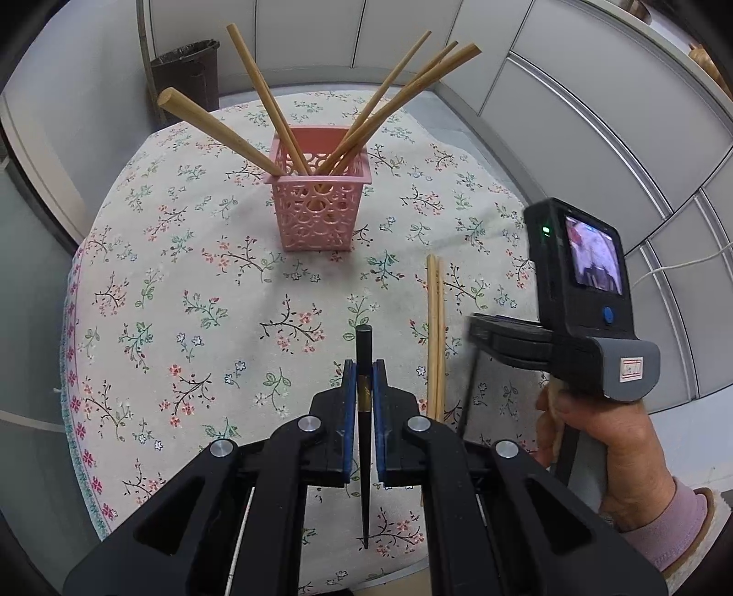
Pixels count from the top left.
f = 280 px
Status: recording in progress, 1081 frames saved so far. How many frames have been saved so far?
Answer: So far, 1081 frames have been saved.
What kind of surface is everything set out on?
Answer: It's a table covered with a pale cloth printed with small flowers and leafy sprigs.
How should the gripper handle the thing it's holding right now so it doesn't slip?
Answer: Keep the jaws closed firmly around it and move slowly so it doesn't twist or swing.
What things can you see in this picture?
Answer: I can see a pink basket with wooden sticks in it, more sticks lying flat, a dark stick in a gripper, a hand holding another device with a small screen, and a dark bin.
distance from camera to the surface at x=494, y=298? Use cm. Round it.
Answer: 29 centimetres
Give me the direct distance from the pink basket located at x=318, y=201 to the surface at x=494, y=298. Use cm. Round it.
Answer: 21 centimetres
